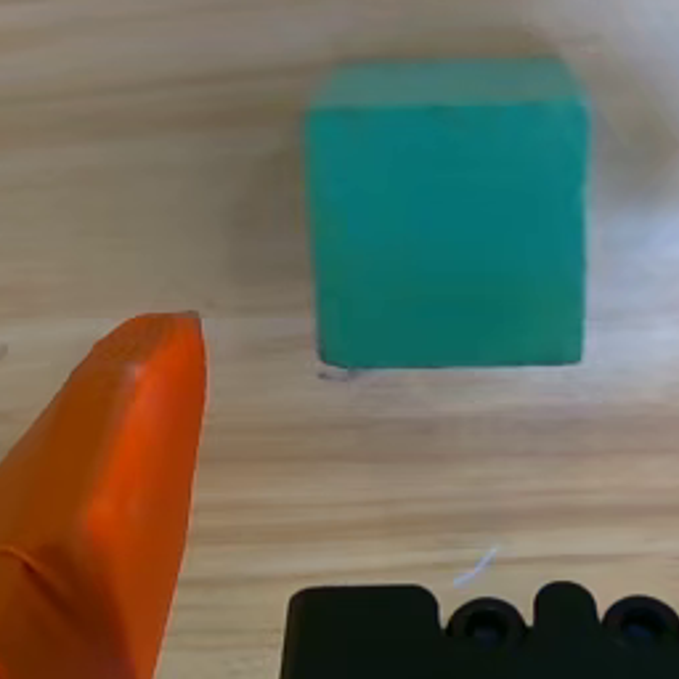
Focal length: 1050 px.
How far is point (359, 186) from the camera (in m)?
0.15
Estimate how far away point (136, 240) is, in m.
0.20
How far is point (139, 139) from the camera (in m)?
0.19
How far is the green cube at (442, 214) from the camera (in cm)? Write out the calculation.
True size ≈ 4.0 cm
Endpoints: (308, 214), (584, 214)
Apparent size = 584 − 308 = 276 px
Distance from the camera = focal length × true size / apparent size = 1050 × 4.0 / 276 = 15.2 cm
